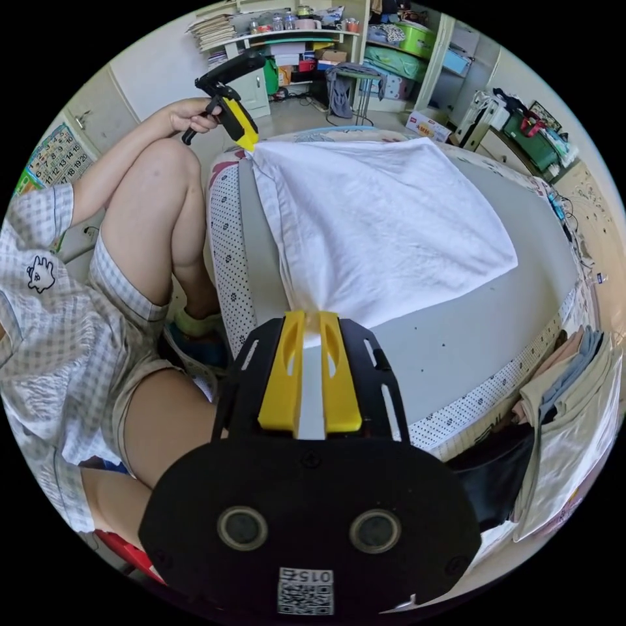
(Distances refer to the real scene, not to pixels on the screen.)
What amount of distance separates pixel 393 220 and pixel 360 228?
0.071 m

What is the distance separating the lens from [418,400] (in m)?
0.278

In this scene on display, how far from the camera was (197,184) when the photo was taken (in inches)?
12.78

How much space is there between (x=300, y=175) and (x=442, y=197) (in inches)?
12.90

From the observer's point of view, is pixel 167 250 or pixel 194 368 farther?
pixel 194 368

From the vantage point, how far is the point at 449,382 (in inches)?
11.12

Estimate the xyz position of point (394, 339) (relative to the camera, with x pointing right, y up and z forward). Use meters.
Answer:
(0.131, -0.027, 0.290)

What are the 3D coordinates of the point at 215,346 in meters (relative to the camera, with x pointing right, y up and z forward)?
(-0.474, -0.112, 0.801)

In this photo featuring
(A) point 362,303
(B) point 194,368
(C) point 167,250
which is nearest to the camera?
(A) point 362,303

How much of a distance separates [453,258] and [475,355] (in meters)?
0.197

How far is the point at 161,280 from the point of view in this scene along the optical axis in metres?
0.406

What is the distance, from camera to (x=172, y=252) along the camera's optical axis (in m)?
0.406

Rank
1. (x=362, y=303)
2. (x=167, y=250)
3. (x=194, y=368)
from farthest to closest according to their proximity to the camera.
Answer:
1. (x=194, y=368)
2. (x=167, y=250)
3. (x=362, y=303)

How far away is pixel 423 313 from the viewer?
0.970 ft

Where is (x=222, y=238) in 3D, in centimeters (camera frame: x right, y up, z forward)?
(-18.9, 17.0, 32.9)

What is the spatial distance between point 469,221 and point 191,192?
66.8 centimetres

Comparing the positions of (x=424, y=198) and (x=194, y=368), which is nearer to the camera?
(x=424, y=198)

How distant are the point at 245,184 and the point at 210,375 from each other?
595 mm

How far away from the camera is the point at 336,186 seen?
30.0cm

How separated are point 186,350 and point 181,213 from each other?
52.3 cm

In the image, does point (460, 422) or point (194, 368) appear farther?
point (194, 368)

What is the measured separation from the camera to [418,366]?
0.935 feet

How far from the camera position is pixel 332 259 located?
0.282 meters
